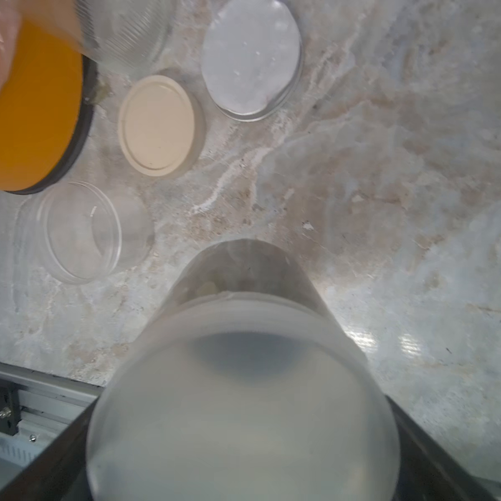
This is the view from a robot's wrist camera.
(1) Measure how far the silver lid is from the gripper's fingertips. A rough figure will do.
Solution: About 24 cm.
